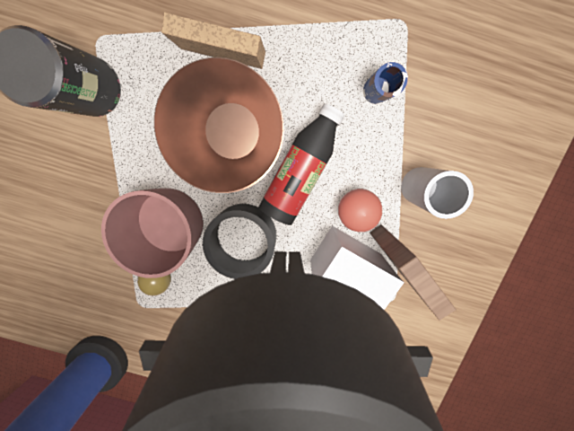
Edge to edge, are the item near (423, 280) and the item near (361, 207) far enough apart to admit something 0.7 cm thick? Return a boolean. true
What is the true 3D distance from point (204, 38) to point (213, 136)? 11.6 cm
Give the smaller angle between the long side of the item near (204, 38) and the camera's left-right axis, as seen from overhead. 13 degrees
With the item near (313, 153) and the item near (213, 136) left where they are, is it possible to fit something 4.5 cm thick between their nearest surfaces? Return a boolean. false
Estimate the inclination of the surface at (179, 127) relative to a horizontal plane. 63 degrees
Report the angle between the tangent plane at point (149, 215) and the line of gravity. 90 degrees
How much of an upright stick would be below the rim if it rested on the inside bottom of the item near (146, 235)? 6.9 cm
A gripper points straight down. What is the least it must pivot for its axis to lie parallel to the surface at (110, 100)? 0 degrees
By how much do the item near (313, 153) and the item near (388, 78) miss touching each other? 3.7 cm
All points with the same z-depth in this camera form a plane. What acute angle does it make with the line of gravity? 77 degrees
